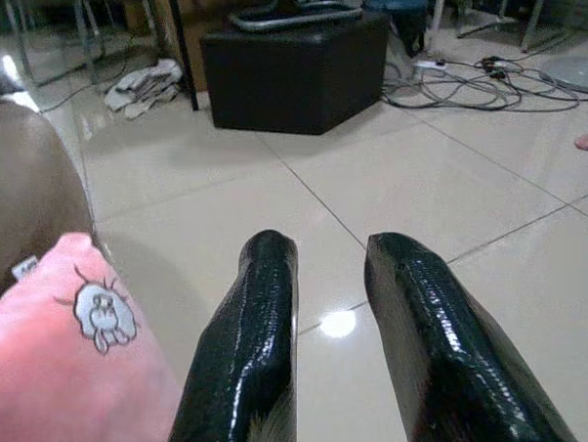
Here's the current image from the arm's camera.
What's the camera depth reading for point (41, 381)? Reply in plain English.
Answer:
The range from the camera to point (41, 381) is 329 millimetres.
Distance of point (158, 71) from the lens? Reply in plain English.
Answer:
The camera depth at point (158, 71) is 1453 millimetres.
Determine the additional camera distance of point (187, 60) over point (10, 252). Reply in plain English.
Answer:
With point (10, 252) set to zero depth, point (187, 60) sits at 895 millimetres.
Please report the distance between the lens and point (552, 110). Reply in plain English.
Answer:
From where the picture was taken, point (552, 110) is about 1295 millimetres away.
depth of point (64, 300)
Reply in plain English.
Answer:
Seen from the camera, point (64, 300) lies at a depth of 377 millimetres.
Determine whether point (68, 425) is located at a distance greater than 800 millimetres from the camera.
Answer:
nope
